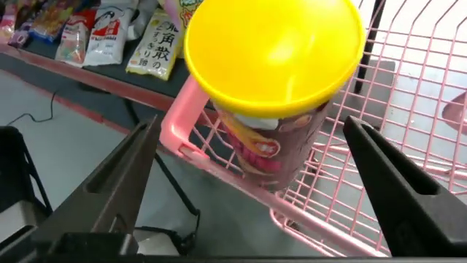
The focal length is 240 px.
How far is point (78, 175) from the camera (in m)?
1.12
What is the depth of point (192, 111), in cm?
20.3
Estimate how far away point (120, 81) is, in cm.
57.1
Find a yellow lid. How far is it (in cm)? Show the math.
Position in the image: (274, 50)
Endpoints: (185, 58), (360, 58)
Size in pixels = 360 - 185 = 175 px
Real size: about 6.0 cm
Depth = focal length * real size / size in pixels = 240 * 6.0 / 175 = 8.2 cm
